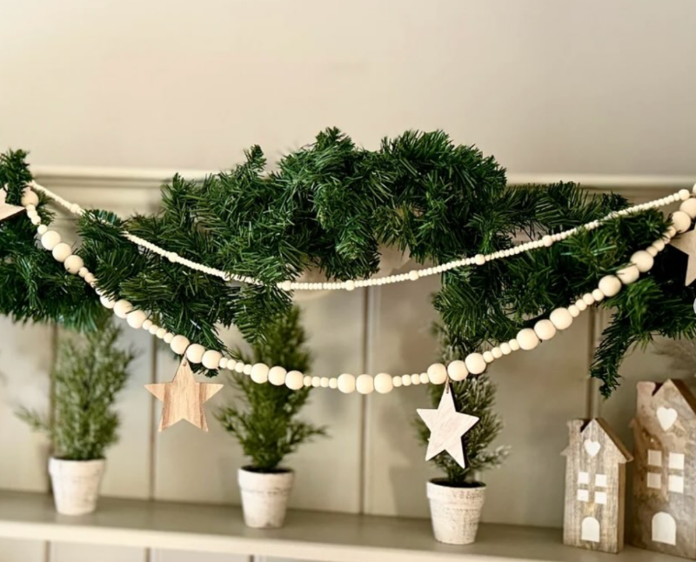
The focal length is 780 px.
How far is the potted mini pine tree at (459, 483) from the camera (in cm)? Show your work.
Edges: (434, 322), (473, 542)
Physical span ~ 23.4 cm
Span in pixels = sqrt((473 - 434)**2 + (542 - 322)**2) = 223 px
Depth = focal length * physical span / span in pixels = 780 * 23.4 / 223 = 81.8 cm
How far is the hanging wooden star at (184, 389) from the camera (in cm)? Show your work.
Edges: (145, 386), (222, 386)
Physical span ~ 7.5 cm
Span in pixels = 222 - 145 = 77 px
Depth = focal length * physical span / span in pixels = 780 * 7.5 / 77 = 76.0 cm
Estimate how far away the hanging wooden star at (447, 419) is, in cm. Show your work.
Edges: (446, 381), (463, 468)
Physical span ~ 8.2 cm
Span in pixels = sqrt((463 - 446)**2 + (468 - 381)**2) = 89 px
Depth = focal length * physical span / span in pixels = 780 * 8.2 / 89 = 71.9 cm
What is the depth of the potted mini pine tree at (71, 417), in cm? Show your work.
Edges: (119, 326), (58, 511)
Physical span ~ 22.7 cm
Span in pixels = sqrt((119 - 58)**2 + (511 - 326)**2) = 195 px
Depth = focal length * physical span / span in pixels = 780 * 22.7 / 195 = 90.8 cm
